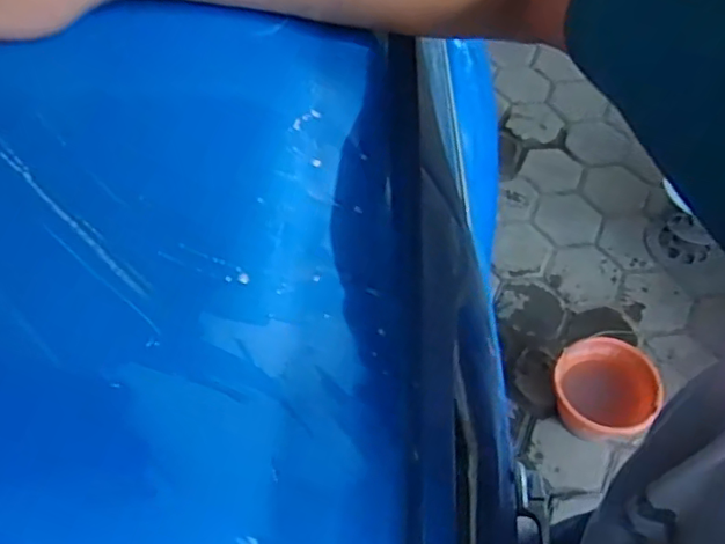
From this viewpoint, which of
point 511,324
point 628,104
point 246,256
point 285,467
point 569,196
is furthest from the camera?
point 569,196

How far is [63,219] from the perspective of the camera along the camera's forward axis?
0.814ft

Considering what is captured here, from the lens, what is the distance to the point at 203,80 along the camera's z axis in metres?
0.313

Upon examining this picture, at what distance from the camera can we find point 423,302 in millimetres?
324

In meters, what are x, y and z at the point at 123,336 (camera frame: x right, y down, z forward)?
(-0.084, 0.022, 0.235)

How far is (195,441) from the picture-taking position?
232 mm

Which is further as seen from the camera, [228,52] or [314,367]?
[228,52]

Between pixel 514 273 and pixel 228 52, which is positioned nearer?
pixel 228 52

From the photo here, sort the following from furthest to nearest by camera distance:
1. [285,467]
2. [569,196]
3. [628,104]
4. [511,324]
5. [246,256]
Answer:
1. [569,196]
2. [511,324]
3. [628,104]
4. [246,256]
5. [285,467]

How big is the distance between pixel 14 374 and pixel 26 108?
114 mm

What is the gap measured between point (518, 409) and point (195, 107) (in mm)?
1424

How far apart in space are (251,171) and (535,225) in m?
1.700

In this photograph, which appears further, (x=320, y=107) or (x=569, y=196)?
(x=569, y=196)

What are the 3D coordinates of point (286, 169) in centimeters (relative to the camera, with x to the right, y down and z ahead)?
(-3.5, -4.8, 31.3)

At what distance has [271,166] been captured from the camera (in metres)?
0.310

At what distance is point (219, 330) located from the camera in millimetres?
254

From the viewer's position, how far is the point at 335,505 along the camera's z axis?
24.6 centimetres

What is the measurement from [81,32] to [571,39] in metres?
0.230

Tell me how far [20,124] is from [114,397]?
11.9cm

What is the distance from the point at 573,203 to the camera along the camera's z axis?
1.928 metres

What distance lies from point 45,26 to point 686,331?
1.670 m

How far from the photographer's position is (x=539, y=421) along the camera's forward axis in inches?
62.30

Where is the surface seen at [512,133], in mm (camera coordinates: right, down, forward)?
(469, -433, 2102)
